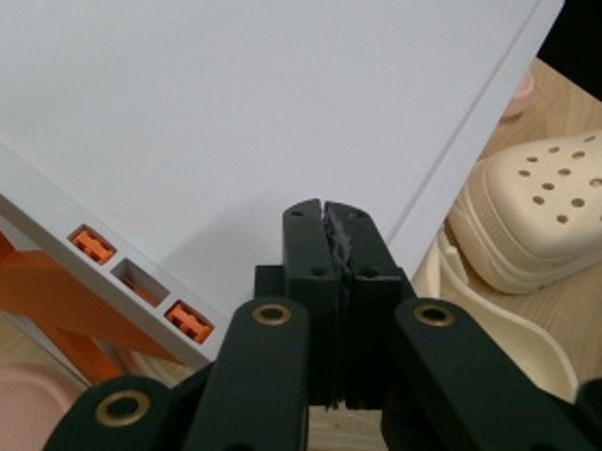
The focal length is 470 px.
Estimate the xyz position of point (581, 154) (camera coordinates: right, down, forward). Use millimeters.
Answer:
(200, -51, 346)

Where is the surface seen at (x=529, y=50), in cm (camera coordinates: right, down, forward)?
(9.0, -6.9, 19.1)

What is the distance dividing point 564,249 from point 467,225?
0.06 meters

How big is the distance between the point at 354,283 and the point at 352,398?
0.86 inches

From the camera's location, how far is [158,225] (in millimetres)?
108

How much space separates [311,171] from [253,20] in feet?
0.20

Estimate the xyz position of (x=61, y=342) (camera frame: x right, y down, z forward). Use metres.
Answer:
(-0.097, 0.047, 0.183)

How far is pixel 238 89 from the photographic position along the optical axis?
13.8cm

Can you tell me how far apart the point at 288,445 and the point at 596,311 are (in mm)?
392

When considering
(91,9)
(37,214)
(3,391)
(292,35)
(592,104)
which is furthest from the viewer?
(592,104)

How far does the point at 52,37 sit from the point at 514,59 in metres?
0.16

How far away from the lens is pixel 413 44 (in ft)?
0.57

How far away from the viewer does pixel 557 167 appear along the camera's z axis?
336 mm

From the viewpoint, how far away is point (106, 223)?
0.343 ft

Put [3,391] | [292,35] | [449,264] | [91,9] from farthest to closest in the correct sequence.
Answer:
[449,264]
[3,391]
[292,35]
[91,9]

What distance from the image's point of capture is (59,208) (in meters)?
0.10

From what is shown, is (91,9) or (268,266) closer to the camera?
(268,266)

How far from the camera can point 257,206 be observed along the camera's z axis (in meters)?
0.12

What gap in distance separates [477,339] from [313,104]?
0.10m

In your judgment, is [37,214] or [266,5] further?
[266,5]

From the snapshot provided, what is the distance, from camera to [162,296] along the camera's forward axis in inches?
3.89

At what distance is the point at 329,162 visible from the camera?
5.26 inches

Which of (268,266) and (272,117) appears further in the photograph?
(272,117)
